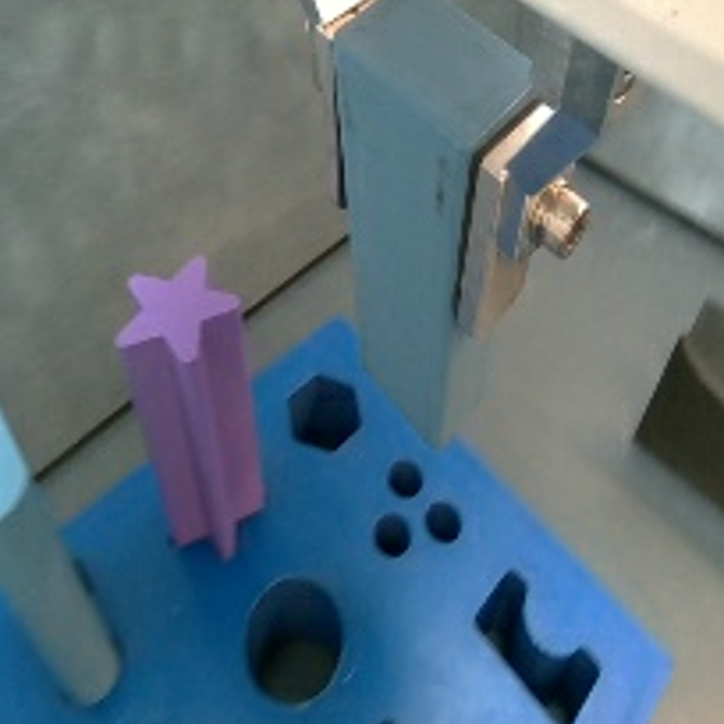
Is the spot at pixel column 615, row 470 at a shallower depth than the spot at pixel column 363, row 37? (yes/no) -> No.
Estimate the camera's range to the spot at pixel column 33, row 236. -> I'd say 13.3 inches.
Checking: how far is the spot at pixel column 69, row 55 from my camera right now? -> Close to 13.9 inches.
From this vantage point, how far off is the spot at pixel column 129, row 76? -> It's 14.7 inches away.
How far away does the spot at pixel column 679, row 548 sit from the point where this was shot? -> About 13.0 inches from the camera.
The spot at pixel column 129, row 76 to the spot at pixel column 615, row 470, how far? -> Just about 14.9 inches.
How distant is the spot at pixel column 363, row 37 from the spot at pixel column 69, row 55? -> They're about 12.2 inches apart.
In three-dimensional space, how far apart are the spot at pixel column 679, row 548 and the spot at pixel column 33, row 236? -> Somewhere around 16.4 inches.
